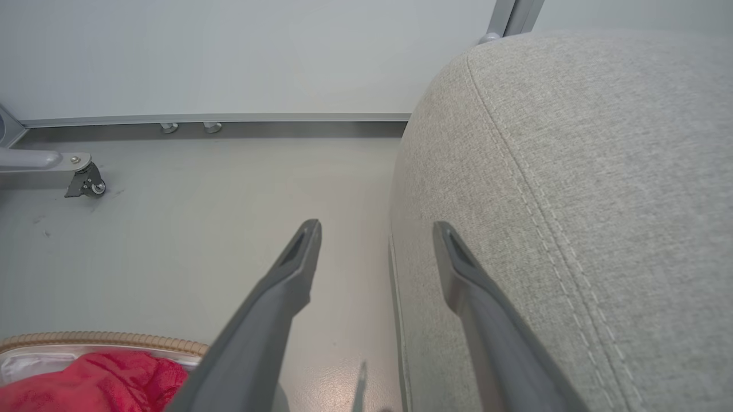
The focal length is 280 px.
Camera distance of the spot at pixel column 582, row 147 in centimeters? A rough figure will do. 14 centimetres
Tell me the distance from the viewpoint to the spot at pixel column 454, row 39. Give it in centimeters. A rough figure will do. 46 centimetres
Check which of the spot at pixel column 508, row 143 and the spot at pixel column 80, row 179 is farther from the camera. the spot at pixel column 80, row 179
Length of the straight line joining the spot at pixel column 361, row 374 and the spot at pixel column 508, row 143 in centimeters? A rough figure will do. 34 centimetres
